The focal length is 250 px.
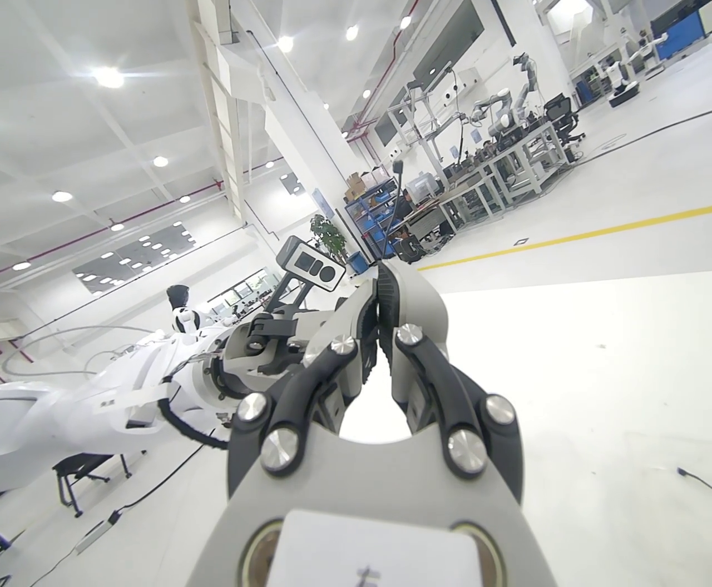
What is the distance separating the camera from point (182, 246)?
640.1 cm

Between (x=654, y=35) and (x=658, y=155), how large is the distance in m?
4.59

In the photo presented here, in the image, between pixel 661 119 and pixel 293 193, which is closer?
pixel 661 119

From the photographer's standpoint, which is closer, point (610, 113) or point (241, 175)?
point (610, 113)

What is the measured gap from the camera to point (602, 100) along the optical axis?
17.109 ft

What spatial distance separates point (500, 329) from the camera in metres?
0.52

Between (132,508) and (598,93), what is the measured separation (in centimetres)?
952.8

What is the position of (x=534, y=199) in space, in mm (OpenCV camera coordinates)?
(2221, -1060, 3487)

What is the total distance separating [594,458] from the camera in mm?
261

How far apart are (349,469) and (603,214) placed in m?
2.89

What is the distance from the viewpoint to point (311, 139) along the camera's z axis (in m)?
4.87

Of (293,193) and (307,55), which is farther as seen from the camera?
(293,193)

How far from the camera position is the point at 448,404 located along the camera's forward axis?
2.65 inches

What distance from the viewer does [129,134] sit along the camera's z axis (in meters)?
4.57

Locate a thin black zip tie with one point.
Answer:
[398, 168]

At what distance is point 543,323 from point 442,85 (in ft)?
21.03

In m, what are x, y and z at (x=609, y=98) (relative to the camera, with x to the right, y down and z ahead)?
(4.566, -3.461, 4.884)

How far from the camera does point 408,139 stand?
470.3cm
